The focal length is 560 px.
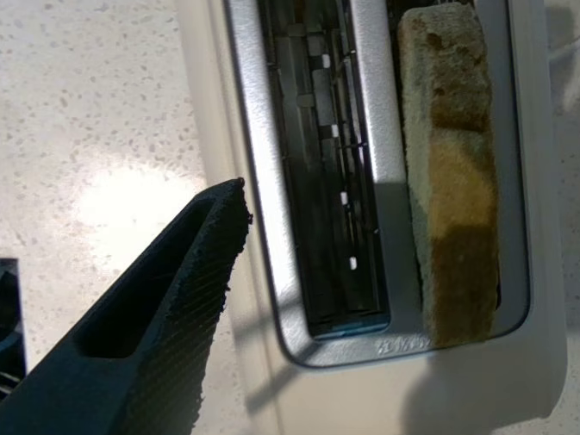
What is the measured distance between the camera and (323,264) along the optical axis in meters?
0.20

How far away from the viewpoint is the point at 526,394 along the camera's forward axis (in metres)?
0.20

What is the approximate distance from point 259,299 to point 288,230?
26 millimetres

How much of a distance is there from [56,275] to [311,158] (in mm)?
231

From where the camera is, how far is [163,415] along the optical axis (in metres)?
0.09

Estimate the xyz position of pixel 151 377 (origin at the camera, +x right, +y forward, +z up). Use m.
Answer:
(-0.019, 0.083, -0.023)

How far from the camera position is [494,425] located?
20.5cm

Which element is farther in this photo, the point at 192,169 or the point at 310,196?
the point at 192,169

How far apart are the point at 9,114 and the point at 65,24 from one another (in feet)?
0.20

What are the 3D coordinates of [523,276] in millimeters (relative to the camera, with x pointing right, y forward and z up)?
(87, 198, -22)

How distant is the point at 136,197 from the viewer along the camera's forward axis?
0.36 m

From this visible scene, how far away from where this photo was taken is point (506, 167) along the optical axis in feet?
0.63

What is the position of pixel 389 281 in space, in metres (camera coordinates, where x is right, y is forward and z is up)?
(0.036, 0.199, -0.023)

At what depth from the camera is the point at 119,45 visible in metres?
0.34

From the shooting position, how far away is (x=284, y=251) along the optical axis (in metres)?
0.20

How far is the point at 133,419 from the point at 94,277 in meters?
0.30

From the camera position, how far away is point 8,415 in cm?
7.5

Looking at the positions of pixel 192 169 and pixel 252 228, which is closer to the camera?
pixel 252 228

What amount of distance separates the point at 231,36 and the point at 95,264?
221 millimetres
